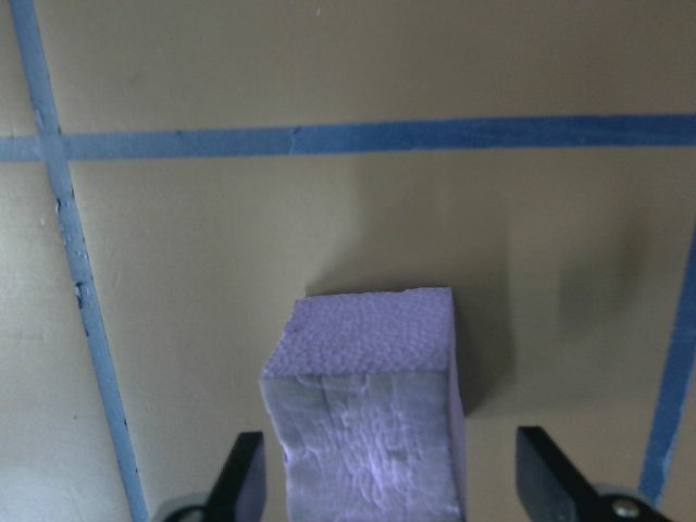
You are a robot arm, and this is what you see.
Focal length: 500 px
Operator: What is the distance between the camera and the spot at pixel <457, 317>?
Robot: 18.9 centimetres.
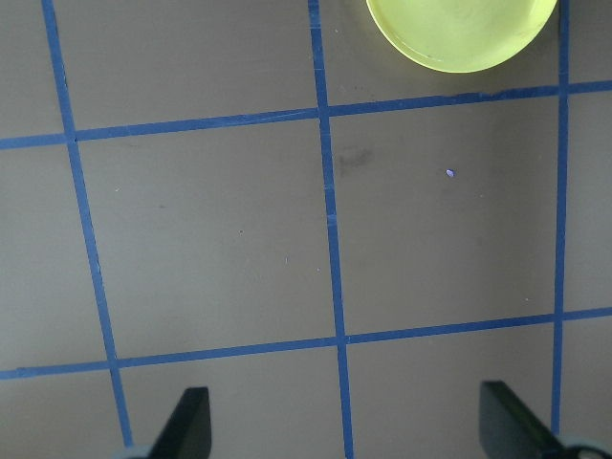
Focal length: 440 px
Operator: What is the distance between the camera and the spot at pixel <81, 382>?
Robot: 47.4 centimetres.
